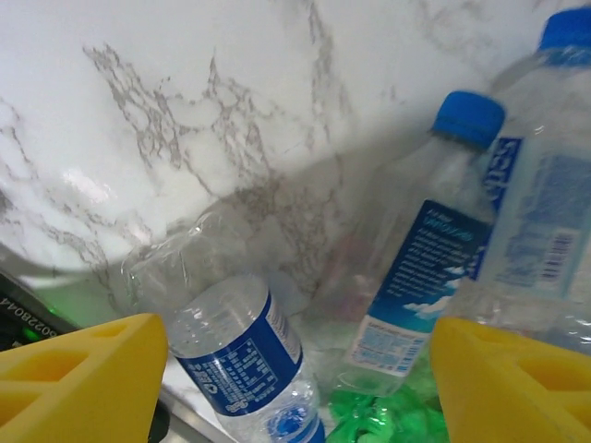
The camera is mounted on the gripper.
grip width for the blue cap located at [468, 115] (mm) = 29
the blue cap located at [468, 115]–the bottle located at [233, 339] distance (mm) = 149
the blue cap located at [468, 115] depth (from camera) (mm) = 169
